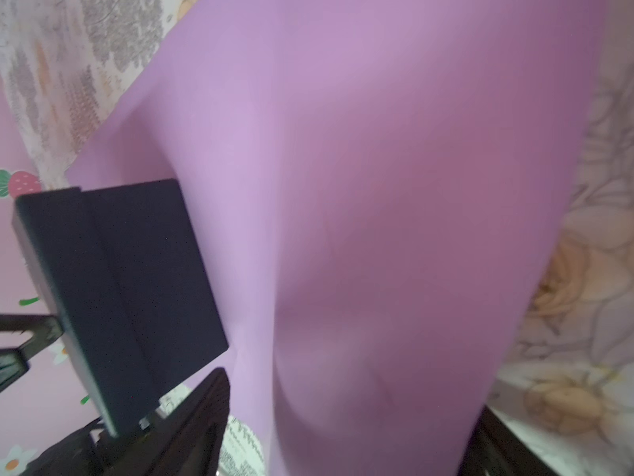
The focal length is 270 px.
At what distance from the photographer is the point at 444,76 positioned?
0.234 ft

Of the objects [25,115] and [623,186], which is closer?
[623,186]

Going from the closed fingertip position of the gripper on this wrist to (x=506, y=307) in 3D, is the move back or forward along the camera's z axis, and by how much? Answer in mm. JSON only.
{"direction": "back", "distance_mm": 17}

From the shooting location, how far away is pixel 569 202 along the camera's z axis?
6.3 centimetres

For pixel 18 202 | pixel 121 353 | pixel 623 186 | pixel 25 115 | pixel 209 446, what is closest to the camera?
pixel 623 186

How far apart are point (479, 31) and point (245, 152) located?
0.10 m

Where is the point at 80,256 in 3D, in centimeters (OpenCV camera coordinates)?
(-13.0, 0.9, 15.4)

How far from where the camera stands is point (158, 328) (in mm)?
180

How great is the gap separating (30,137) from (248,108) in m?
0.65

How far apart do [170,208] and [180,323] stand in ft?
0.24

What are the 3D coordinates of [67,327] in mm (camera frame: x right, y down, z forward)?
(-138, 46, 157)

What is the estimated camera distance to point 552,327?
0.238 ft

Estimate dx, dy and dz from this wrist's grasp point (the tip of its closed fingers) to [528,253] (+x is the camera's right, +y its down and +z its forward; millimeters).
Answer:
(55, -44, -24)

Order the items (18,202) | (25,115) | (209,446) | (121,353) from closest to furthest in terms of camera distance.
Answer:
(209,446), (18,202), (121,353), (25,115)

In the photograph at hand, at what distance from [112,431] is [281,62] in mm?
205

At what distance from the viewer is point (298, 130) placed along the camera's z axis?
0.341ft

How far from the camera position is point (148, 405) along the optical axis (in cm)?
17.2

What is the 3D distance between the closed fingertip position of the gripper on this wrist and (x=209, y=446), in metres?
0.04

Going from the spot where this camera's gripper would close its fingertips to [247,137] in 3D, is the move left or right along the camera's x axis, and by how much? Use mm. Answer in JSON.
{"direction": "left", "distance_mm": 36}

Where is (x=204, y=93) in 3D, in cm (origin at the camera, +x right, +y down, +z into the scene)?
(-5.8, -7.1, 14.1)

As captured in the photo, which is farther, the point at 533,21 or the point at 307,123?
the point at 307,123

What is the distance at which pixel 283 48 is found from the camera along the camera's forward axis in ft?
0.32

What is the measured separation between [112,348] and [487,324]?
7.58 inches

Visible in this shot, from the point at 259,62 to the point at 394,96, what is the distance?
61 mm

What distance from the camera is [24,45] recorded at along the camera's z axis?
1.198 feet

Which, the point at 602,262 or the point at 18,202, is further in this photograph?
the point at 18,202

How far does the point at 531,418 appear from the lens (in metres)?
0.08
